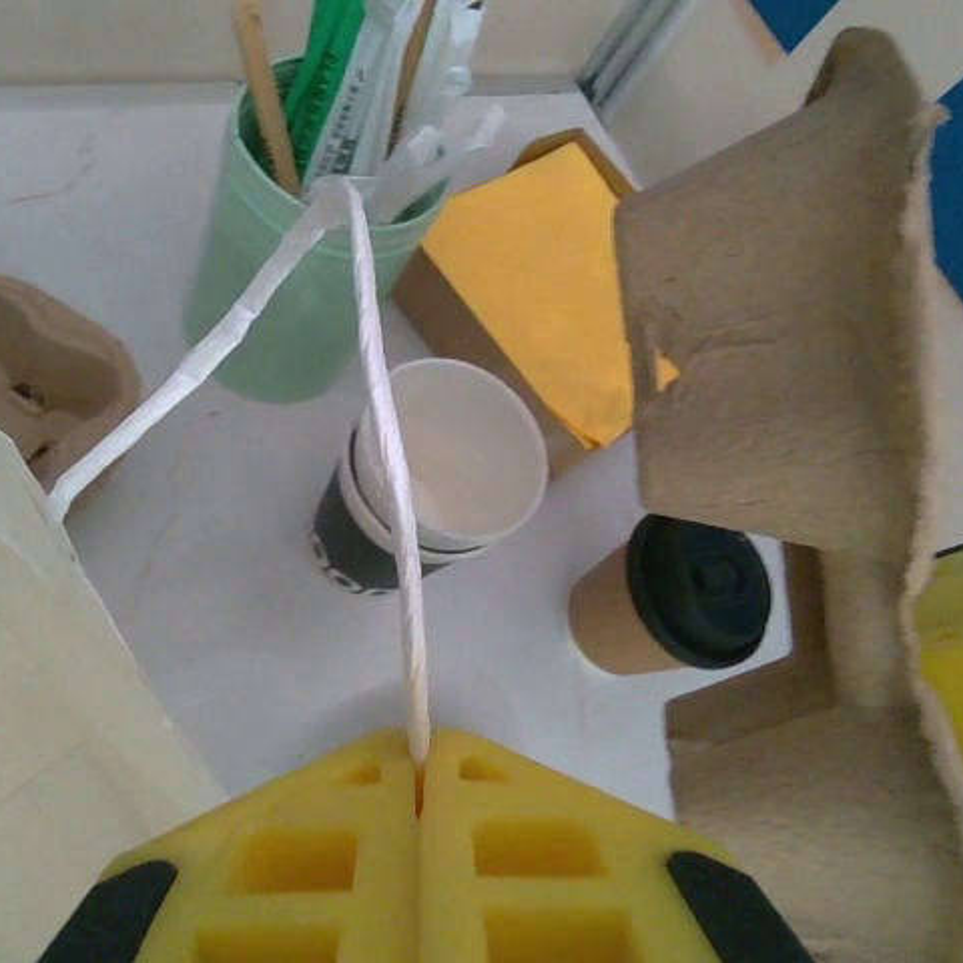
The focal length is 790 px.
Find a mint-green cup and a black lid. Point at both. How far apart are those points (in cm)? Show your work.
Mint-green cup: at (301, 340), depth ≈ 41.6 cm
Black lid: at (699, 580), depth ≈ 39.8 cm
Difference in the image plane ≈ 23.8 cm
Depth difference = 41.6 - 39.8 = 1.8 cm
Straight-line distance = sqrt(difference in the image plane^2 + depth difference^2) = sqrt(23.8^2 + 1.8^2) = 23.9 cm
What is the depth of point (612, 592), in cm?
42.1
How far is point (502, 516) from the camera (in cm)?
33.8
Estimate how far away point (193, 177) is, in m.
0.516
